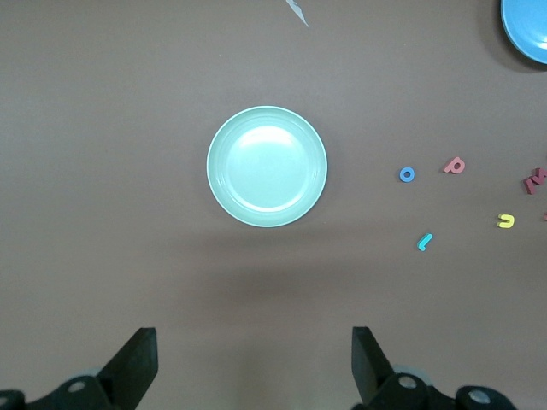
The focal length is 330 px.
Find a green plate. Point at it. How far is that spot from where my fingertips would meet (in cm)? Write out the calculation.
Where the fingertips would meet: at (255, 333), depth ~ 16.4 cm
Green plate: at (267, 158), depth ~ 56.0 cm
Forward = object depth - fingertip depth = 56.0 - 16.4 = 39.6 cm
Right of the fingertips ~ -0.5 cm
Down from the fingertips ~ -14.7 cm
Total distance = sqrt(forward**2 + right**2 + down**2) = sqrt(39.6**2 + (-0.5)**2 + (-14.7)**2) = 42.2 cm
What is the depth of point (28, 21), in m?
0.54
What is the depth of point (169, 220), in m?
0.58
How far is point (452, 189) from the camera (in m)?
0.57
